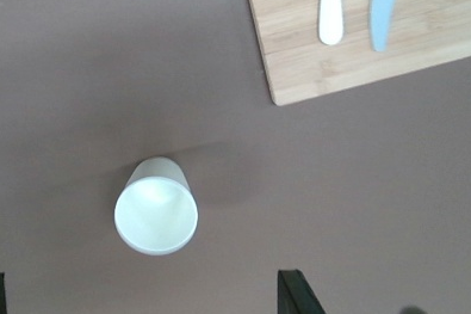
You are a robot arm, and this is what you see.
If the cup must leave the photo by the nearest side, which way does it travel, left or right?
left
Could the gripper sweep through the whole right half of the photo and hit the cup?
no
